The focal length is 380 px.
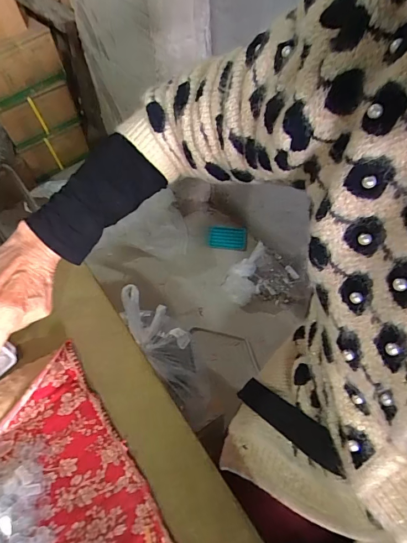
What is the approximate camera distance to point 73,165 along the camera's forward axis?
1.753 meters

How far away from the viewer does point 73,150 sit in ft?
5.640

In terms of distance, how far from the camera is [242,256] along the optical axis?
1397 mm

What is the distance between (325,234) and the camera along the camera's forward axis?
259 millimetres

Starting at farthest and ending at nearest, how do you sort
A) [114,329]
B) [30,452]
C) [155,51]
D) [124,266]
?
[124,266], [155,51], [114,329], [30,452]

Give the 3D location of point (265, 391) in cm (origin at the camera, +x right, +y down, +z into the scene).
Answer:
(7.8, 15.1, 48.1)

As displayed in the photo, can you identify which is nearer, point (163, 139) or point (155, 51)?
point (163, 139)

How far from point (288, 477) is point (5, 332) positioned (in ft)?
1.069

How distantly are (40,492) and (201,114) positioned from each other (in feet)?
1.179

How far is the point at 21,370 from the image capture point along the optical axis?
38.7 cm

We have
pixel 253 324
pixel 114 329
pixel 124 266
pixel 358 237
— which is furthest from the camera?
pixel 124 266

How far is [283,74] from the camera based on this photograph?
0.884 feet

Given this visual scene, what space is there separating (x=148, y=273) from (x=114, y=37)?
2.494ft

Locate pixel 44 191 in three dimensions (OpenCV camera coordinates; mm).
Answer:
(-616, -312, 1480)

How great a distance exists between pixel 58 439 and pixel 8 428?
1.92 inches

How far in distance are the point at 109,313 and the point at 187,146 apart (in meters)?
0.206

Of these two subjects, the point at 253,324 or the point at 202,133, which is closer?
the point at 202,133

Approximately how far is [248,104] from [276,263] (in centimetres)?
106.5

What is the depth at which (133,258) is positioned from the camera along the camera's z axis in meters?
1.393

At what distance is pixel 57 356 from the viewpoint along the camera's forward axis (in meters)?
0.396

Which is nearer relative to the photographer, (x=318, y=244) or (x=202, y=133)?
(x=318, y=244)

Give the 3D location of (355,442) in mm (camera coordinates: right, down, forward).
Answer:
(111, 124, 278)

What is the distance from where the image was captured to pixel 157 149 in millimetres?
400
